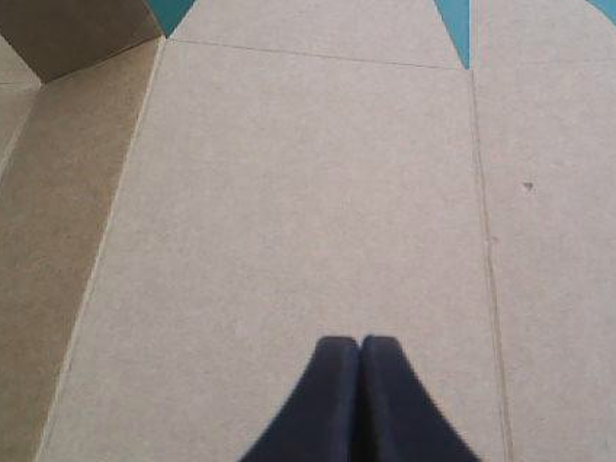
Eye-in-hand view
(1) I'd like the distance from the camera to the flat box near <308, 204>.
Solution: I'd estimate 36.0 cm.
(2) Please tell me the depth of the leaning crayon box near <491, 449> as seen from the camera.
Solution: I'd need a view that shows the leaning crayon box, and this one doesn't.
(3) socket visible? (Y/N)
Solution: N
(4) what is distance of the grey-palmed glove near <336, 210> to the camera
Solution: I can't tell, because I don't see any grey-palmed glove.
